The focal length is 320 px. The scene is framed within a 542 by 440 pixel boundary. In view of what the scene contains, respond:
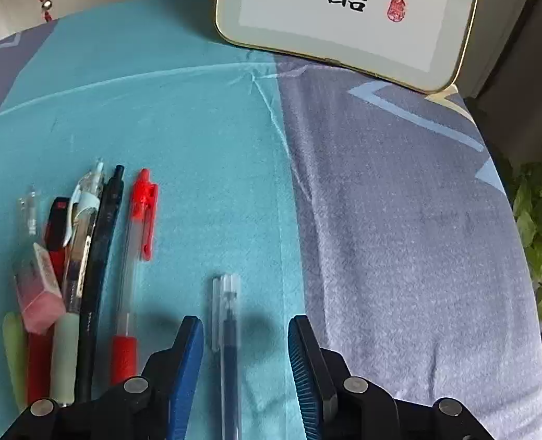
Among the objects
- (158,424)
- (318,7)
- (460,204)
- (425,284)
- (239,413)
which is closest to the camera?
(158,424)

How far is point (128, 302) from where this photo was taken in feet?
0.435

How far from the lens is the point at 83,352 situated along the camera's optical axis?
0.380 feet

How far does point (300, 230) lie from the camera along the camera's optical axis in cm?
15.9

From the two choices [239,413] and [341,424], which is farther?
[239,413]

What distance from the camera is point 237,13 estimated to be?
0.214m

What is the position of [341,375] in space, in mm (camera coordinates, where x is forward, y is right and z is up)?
(83, 21, -44)

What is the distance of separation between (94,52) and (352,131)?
23.7 cm

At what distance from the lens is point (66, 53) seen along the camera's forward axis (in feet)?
0.784

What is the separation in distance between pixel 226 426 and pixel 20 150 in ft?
0.742

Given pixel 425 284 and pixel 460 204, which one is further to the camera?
pixel 460 204

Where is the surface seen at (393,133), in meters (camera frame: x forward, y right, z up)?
(0.195, 0.080, 0.057)

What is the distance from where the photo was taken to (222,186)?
0.169 m

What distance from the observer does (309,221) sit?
0.161 m

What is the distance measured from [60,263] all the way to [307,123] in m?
0.161

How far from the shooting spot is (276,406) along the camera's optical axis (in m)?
0.119

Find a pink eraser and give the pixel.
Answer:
[40,296]
